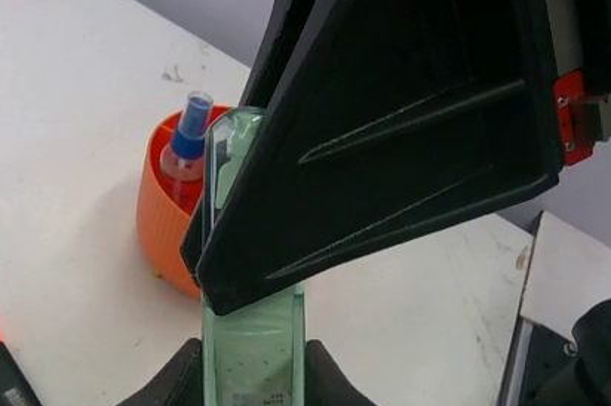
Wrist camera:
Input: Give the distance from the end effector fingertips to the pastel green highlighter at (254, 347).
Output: The fingertips are 1.5 centimeters from the pastel green highlighter at (254, 347).
